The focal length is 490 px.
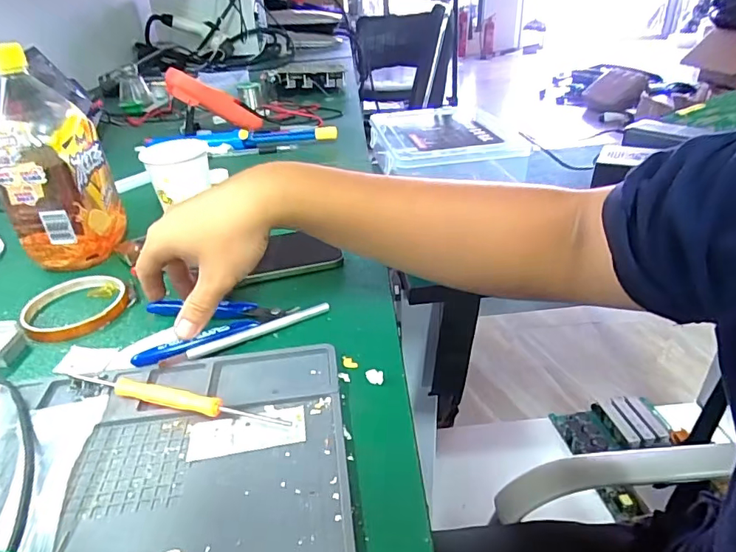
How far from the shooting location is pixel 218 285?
339 millimetres

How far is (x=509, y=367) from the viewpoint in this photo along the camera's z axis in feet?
4.871

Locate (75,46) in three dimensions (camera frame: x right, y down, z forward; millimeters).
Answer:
(-860, -674, 1426)

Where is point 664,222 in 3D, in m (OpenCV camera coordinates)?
(0.176, -0.032, 0.295)

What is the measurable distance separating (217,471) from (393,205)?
0.198m

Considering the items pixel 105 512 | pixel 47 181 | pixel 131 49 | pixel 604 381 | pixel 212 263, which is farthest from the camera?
pixel 131 49

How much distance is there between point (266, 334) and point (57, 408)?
0.470 feet

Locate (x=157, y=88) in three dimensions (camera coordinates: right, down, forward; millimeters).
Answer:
(-561, -499, 1297)

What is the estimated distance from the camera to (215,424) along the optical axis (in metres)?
0.303

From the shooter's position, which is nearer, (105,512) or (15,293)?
(105,512)

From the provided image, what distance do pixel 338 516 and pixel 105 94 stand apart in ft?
5.125

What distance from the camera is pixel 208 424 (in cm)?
30.4

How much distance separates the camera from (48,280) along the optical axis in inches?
18.82

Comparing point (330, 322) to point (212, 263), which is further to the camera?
point (330, 322)

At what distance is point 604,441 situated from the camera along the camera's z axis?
3.115ft

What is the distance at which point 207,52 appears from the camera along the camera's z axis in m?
1.975

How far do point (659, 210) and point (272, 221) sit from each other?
23.8 cm

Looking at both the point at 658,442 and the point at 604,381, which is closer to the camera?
the point at 658,442

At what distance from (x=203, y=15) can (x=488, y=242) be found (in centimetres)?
197.0

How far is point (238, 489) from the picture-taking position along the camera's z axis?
265 mm

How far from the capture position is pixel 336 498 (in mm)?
256

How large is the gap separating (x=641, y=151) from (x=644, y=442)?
2.047 ft

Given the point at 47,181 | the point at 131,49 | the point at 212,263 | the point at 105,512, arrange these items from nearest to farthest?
the point at 105,512
the point at 212,263
the point at 47,181
the point at 131,49
